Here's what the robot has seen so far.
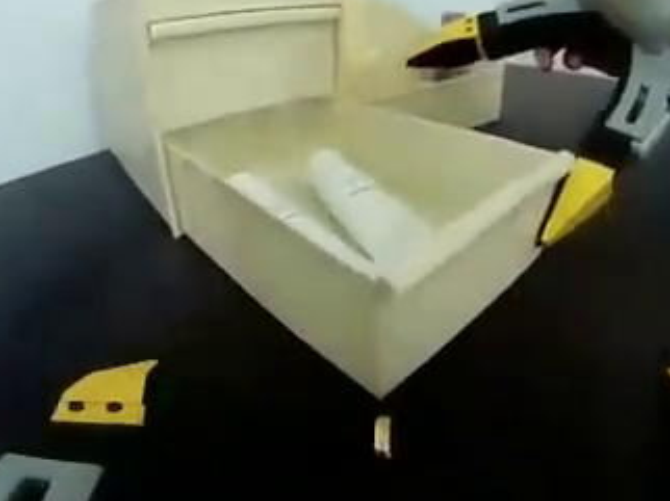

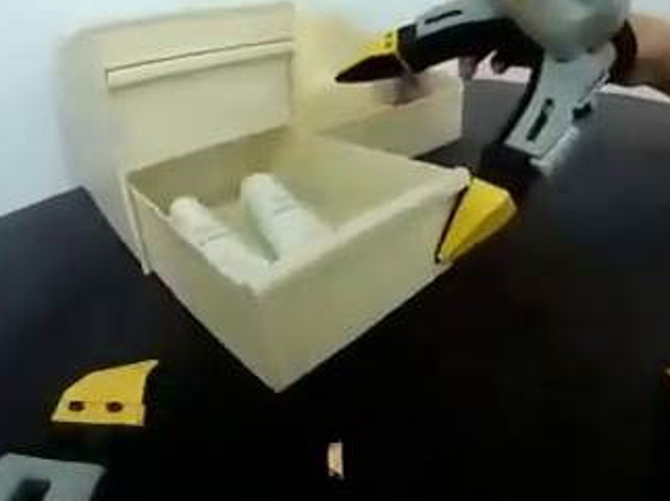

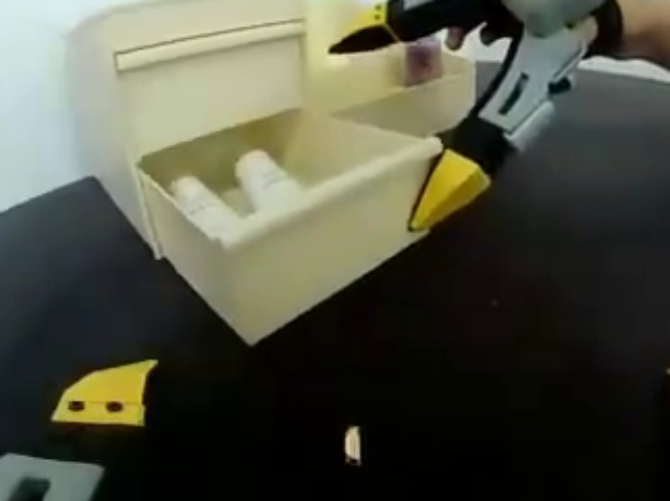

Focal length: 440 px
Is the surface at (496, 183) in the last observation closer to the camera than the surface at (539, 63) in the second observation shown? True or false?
False
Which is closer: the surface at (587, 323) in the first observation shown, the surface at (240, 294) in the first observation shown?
The surface at (587, 323) in the first observation shown
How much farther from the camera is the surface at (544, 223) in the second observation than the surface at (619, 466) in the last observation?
6.2 inches
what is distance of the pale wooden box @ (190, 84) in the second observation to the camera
Roughly 9.1 inches
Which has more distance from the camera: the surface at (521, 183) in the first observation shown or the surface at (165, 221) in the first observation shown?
The surface at (165, 221) in the first observation shown
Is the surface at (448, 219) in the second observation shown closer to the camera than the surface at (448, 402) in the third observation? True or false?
False
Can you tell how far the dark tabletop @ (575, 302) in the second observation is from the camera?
Roughly 7.6 inches
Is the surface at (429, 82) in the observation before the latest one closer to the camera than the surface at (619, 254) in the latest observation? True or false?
False
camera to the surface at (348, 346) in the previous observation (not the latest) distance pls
Roughly 7.5 inches
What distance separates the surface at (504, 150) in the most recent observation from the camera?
Roughly 8.1 inches
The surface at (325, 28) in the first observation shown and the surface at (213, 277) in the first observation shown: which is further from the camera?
The surface at (325, 28) in the first observation shown
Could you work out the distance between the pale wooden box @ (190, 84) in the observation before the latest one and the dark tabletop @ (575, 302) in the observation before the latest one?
Roughly 9.4 inches
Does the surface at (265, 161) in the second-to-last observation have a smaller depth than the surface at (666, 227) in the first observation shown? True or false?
False
